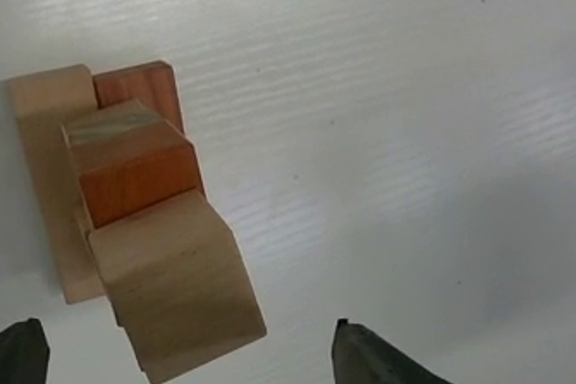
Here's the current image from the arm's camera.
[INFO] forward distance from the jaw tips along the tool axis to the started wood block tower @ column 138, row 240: 0.025 metres
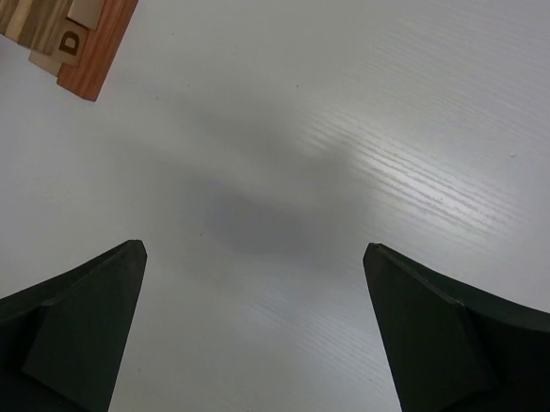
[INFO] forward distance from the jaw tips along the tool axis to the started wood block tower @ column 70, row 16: 0.183 metres
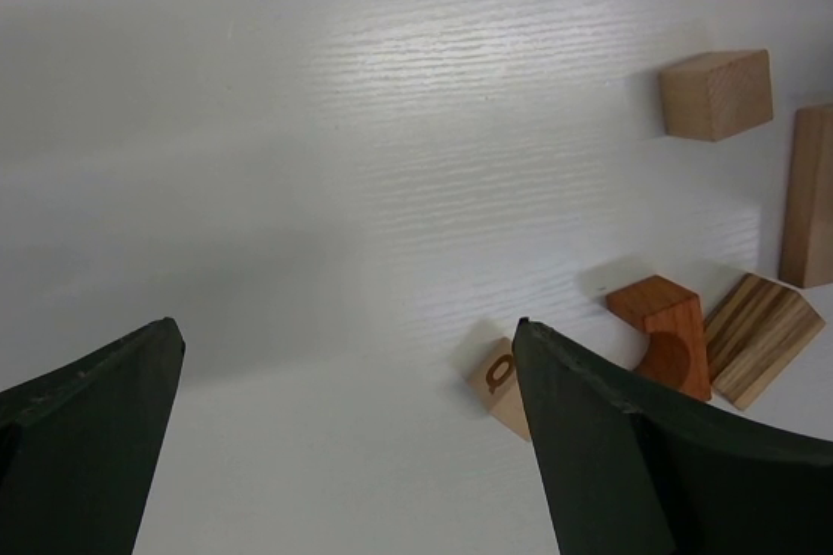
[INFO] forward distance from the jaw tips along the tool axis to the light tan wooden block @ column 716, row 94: 0.121 metres
